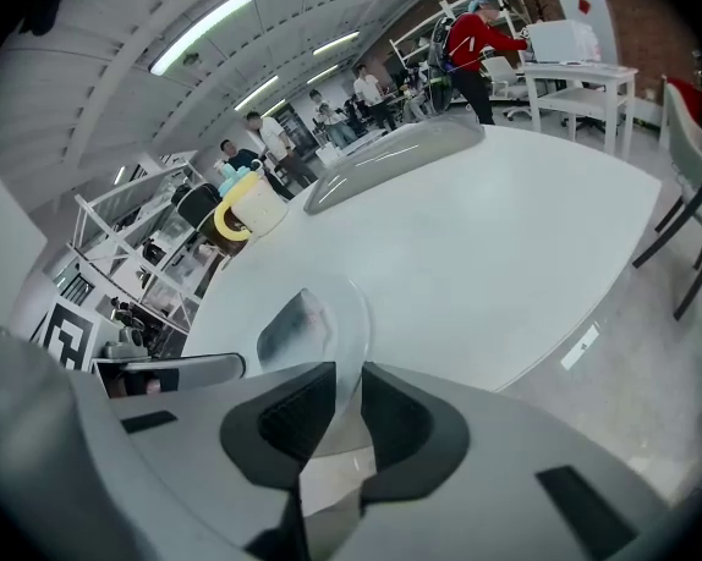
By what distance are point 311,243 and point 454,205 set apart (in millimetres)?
198

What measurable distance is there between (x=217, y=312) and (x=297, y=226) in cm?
24.6

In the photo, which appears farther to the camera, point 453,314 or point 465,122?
point 465,122

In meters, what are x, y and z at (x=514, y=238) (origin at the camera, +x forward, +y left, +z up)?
(0.113, -0.126, 0.031)

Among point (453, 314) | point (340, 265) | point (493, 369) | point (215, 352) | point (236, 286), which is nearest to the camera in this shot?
point (493, 369)

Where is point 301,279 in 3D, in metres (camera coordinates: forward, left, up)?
(0.228, 0.062, 0.001)

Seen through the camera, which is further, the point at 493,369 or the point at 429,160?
the point at 429,160

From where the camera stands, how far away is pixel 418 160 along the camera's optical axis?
0.252 meters

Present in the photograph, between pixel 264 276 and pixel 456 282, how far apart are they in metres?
0.279

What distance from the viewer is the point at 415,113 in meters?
2.491

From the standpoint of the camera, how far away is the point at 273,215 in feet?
1.412

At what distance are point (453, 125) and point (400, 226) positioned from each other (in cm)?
31.9

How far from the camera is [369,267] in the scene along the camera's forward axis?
0.177 m

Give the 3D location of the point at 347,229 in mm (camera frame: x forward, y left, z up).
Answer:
(241, 4, 69)

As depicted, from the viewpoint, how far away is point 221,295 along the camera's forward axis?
37.7 cm

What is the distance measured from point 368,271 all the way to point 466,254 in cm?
8.7

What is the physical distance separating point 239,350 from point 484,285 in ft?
0.888

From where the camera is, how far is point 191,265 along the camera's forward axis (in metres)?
1.543

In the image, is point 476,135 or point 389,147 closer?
point 476,135

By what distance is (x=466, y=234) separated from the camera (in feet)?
0.458

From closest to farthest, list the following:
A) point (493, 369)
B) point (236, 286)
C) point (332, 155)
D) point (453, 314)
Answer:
point (493, 369) < point (453, 314) < point (236, 286) < point (332, 155)

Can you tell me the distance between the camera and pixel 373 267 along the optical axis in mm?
175

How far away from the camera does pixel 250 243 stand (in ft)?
1.612
